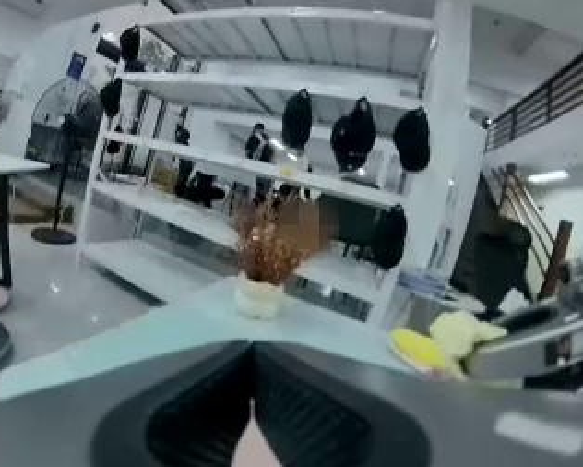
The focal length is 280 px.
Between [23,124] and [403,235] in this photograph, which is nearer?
[403,235]

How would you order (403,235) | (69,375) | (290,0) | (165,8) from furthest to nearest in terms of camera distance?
(165,8)
(290,0)
(403,235)
(69,375)

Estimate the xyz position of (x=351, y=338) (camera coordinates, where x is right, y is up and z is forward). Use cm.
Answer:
(13.5, -23.3, 61.0)

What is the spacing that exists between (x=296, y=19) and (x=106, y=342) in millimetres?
1626

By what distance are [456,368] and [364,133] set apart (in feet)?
3.479

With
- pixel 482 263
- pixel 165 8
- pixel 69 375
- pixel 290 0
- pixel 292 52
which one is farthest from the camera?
pixel 165 8

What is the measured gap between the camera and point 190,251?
6.879ft

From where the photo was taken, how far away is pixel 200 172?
2.590 meters

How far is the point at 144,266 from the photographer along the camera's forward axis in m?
1.718

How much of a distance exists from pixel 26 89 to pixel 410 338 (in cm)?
493.9

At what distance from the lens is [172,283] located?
165.9 cm

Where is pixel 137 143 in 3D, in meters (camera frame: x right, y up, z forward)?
(-0.947, 0.554, 1.486)

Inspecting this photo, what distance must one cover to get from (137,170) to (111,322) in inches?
225.97

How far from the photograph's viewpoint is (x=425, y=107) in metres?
1.116

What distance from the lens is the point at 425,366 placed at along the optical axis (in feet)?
1.778

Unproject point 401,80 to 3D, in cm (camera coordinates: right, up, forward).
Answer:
(77.8, 101.4, 169.5)

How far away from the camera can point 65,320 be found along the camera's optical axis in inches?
46.42

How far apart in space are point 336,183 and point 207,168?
1.807 metres

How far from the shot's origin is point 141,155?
596.3 cm

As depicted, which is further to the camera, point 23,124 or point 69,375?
point 23,124

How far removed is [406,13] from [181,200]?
3691 millimetres

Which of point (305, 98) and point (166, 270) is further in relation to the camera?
point (166, 270)

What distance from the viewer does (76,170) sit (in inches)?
145.17
